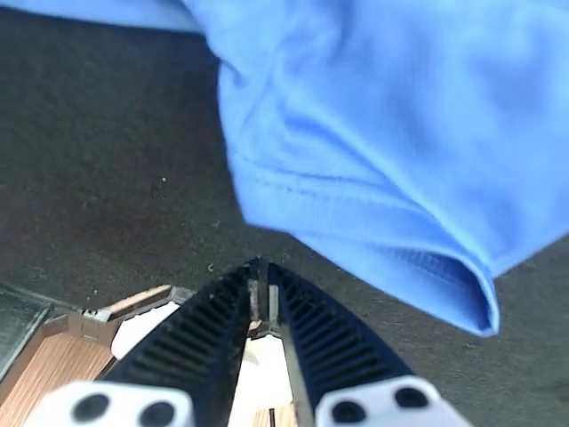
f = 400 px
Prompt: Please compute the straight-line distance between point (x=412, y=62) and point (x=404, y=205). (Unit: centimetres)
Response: 5.0

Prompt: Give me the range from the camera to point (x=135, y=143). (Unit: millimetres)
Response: 151

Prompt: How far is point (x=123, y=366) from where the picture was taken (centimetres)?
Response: 8.5

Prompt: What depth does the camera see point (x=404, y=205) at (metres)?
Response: 0.145

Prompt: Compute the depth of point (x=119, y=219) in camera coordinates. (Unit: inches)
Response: 7.1

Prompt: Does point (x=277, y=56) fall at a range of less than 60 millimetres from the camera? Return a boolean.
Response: False

